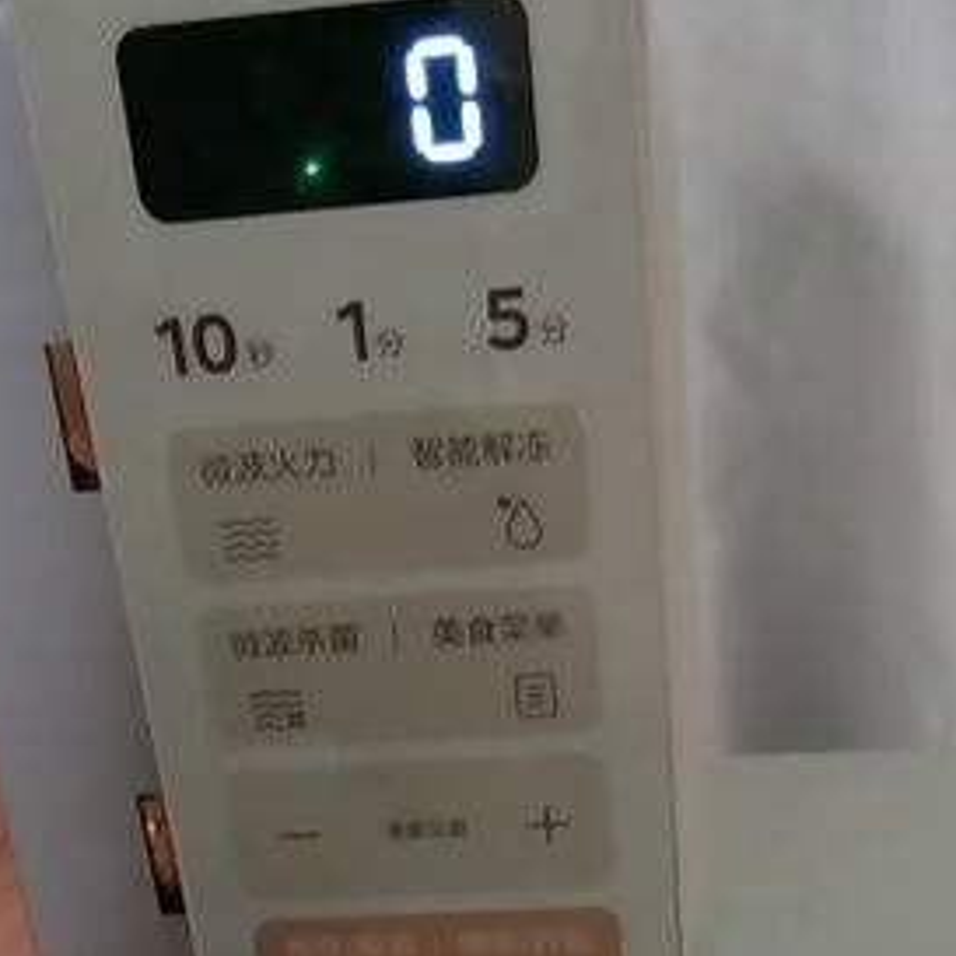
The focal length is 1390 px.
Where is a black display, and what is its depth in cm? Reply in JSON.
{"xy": [358, 103], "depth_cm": 17.5}
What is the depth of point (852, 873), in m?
0.408
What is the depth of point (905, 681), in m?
0.558
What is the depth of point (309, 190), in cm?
17.9
